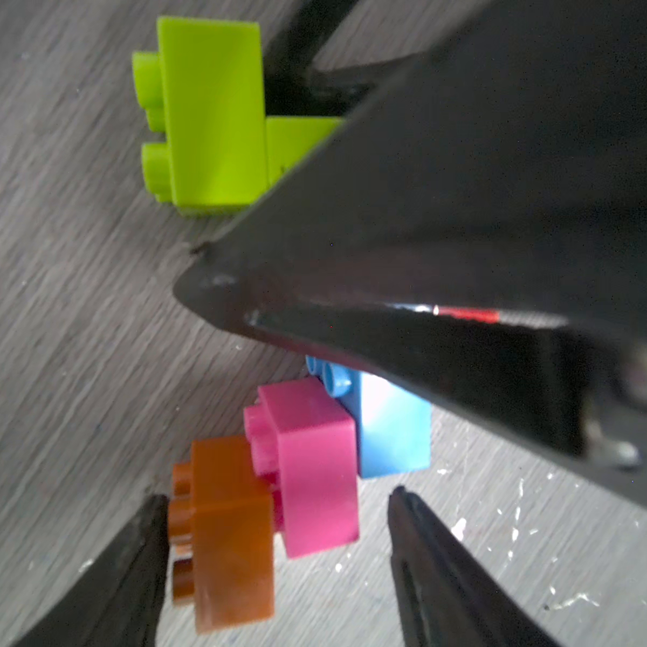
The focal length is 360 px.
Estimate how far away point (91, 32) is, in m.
0.089
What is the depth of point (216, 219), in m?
0.101
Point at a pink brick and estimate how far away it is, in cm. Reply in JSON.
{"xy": [309, 465], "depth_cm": 8.2}
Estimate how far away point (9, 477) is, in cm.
9.9
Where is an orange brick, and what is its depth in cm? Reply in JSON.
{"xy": [232, 537], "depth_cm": 8.1}
